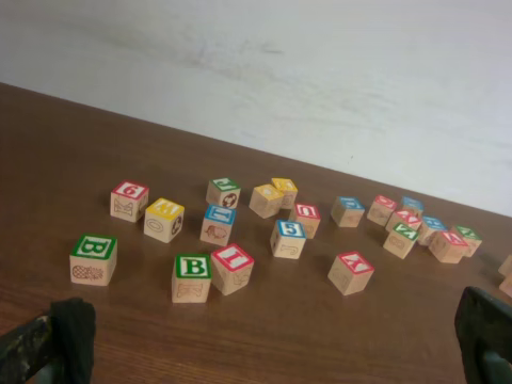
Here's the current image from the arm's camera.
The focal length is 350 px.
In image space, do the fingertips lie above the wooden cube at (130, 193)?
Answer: No.
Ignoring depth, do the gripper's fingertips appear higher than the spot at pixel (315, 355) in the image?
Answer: Yes.
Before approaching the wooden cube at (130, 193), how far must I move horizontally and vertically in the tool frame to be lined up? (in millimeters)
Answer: 143 mm left; 91 mm down.
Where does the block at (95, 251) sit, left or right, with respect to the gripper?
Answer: Left.
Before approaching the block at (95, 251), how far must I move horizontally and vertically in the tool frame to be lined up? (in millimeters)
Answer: 140 mm left; 97 mm down.
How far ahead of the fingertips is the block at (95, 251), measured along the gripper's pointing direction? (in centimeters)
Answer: About 16.4 cm.
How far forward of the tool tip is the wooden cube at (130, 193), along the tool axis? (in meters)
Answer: About 0.259 m.
